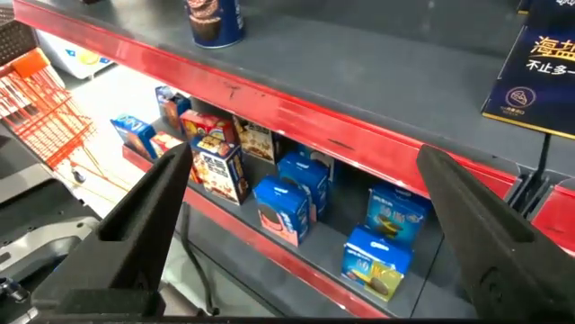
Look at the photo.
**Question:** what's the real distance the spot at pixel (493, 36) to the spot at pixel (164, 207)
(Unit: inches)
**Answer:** approx 12.5 in

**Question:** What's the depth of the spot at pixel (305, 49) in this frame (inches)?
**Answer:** 11.8 in or so.

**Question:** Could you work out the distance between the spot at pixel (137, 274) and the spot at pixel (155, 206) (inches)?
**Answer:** I get 0.8 in.

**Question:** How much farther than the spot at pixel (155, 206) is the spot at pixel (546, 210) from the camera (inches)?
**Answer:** Depth difference is 3.5 in.

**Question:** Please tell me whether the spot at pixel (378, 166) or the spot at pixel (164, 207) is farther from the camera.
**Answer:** The spot at pixel (378, 166), I'd say.

